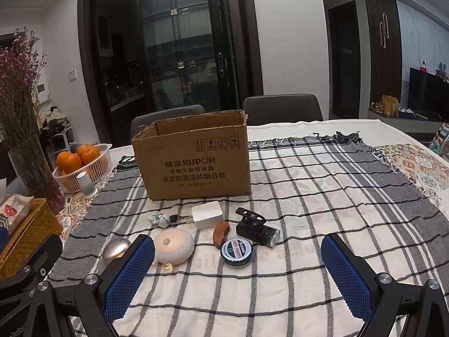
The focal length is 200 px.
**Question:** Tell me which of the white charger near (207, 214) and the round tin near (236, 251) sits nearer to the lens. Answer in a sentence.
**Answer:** When the white charger near (207, 214) and the round tin near (236, 251) are compared by distance to the camera, the closer is the round tin.

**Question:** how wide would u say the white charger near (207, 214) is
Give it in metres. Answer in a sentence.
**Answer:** The white charger near (207, 214) is approximately 0.056 metres in width.

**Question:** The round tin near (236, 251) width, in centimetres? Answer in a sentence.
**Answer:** The real width of the round tin near (236, 251) is roughly 4.8 centimetres.

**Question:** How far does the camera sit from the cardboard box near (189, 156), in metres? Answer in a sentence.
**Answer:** From the viewpoint of this photo, the cardboard box near (189, 156) is 0.381 metres away.

